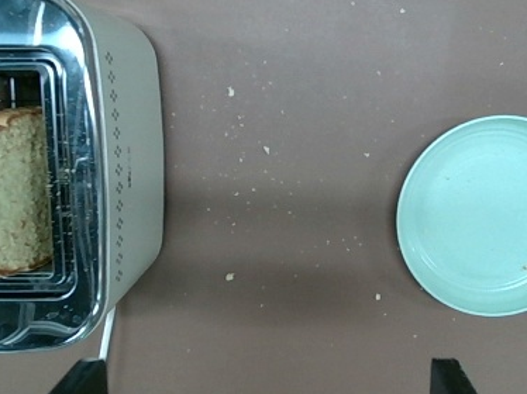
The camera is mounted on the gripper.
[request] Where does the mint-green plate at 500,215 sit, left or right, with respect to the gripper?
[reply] right
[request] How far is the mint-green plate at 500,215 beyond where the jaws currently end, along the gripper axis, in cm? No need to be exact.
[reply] 38
